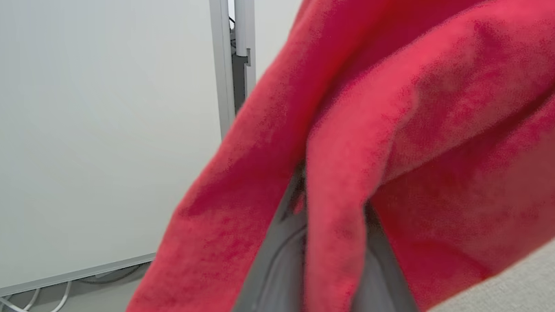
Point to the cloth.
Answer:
[441, 81]

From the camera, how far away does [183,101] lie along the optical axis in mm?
650

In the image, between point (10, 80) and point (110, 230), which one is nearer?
point (10, 80)

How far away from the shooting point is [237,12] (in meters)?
0.61

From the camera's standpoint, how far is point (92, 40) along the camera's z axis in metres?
0.57

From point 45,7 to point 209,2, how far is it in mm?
237

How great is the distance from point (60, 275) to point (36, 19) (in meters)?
0.48

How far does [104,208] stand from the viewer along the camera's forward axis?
68.8 cm

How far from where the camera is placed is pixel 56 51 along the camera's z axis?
0.56 meters

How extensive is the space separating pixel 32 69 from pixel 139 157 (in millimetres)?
210

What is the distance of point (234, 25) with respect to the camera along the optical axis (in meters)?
0.63

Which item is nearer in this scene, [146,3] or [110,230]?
[146,3]

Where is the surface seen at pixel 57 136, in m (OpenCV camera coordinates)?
(-0.363, -0.033, 0.610)

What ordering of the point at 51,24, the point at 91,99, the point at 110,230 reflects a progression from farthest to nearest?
the point at 110,230 → the point at 91,99 → the point at 51,24

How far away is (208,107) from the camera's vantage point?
669 mm

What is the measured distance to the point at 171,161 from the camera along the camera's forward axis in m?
0.69

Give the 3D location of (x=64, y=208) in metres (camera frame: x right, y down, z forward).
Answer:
(-0.384, 0.095, 0.664)

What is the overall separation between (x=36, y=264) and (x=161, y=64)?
45.2 cm
